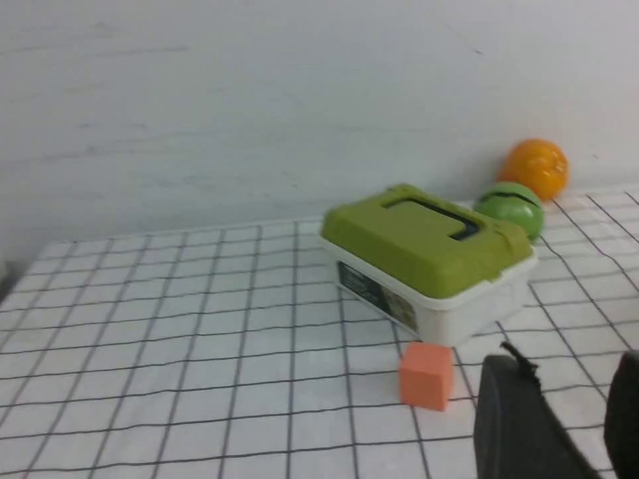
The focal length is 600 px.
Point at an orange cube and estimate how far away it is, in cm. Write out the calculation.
Position in the image: (427, 360)
Opposite edges: (421, 406), (431, 344)
Span in pixels = sqrt((431 - 421)^2 + (406 - 344)^2) = 63 px
Physical span: about 4.2 cm
Distance = focal length * physical span / span in pixels = 600 * 4.2 / 63 = 40.0 cm
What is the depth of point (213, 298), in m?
0.557
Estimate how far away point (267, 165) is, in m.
0.683
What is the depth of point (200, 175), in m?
0.683
